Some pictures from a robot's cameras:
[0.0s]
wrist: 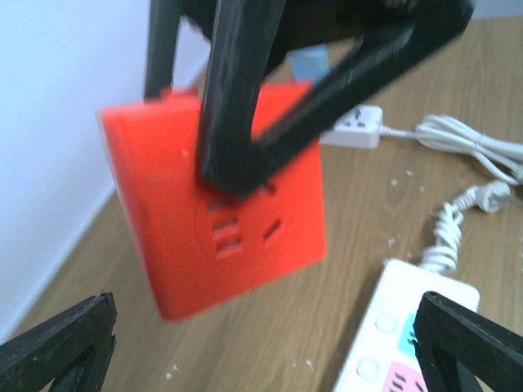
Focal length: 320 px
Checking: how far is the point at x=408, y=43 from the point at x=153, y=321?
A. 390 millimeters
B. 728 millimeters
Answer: A. 390 millimeters
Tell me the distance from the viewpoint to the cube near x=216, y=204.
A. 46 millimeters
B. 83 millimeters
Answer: B. 83 millimeters
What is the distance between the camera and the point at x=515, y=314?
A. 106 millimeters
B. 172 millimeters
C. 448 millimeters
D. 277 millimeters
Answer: D. 277 millimeters
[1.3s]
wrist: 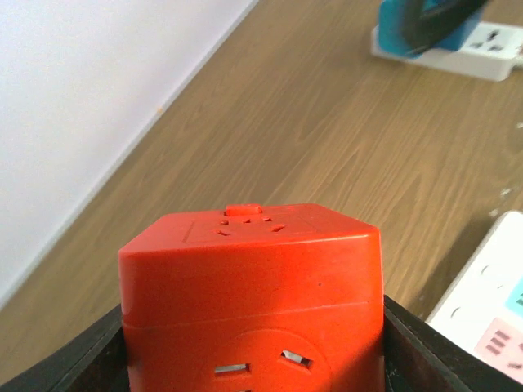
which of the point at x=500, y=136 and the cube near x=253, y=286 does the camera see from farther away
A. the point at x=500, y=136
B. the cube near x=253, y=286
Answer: A. the point at x=500, y=136
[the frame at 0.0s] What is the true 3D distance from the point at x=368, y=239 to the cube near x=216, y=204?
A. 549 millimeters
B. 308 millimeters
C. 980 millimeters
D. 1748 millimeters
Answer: B. 308 millimeters
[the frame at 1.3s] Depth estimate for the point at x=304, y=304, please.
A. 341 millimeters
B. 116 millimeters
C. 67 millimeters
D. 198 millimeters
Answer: C. 67 millimeters
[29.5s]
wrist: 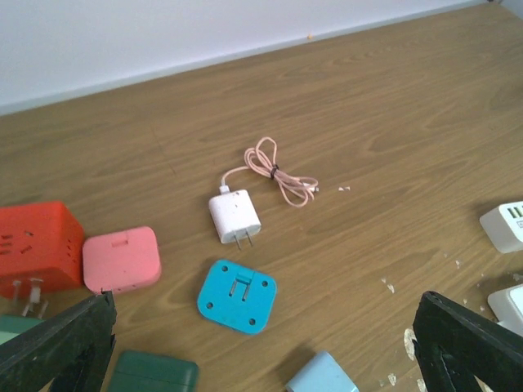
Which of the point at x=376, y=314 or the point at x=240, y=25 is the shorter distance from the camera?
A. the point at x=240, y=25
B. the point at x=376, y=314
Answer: B. the point at x=376, y=314
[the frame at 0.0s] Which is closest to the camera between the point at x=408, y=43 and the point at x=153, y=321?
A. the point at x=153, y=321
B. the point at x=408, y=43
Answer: B. the point at x=408, y=43
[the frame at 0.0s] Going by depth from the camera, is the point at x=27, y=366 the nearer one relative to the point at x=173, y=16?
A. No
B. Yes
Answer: B. Yes
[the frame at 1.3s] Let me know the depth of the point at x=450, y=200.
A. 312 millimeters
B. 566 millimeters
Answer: A. 312 millimeters
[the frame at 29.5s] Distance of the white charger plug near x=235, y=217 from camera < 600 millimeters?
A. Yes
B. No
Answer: A. Yes
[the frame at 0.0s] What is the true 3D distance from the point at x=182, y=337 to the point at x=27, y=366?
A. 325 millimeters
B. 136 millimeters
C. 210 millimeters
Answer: A. 325 millimeters
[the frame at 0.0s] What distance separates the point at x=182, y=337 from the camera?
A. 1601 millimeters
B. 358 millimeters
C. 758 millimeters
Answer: B. 358 millimeters
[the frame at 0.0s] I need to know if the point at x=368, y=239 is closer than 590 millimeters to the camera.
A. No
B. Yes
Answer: B. Yes
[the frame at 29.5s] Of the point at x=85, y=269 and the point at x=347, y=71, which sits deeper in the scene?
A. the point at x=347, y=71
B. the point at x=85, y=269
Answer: A. the point at x=347, y=71
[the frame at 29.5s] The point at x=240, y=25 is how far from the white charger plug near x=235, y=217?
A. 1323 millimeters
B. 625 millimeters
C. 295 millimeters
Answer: C. 295 millimeters
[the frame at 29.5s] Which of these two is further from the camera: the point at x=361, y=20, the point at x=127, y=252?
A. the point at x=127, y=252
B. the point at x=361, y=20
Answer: B. the point at x=361, y=20
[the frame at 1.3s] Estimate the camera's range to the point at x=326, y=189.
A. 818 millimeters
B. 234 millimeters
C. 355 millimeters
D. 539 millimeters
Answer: C. 355 millimeters
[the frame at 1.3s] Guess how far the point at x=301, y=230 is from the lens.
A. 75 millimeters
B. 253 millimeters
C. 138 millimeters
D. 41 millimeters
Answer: A. 75 millimeters
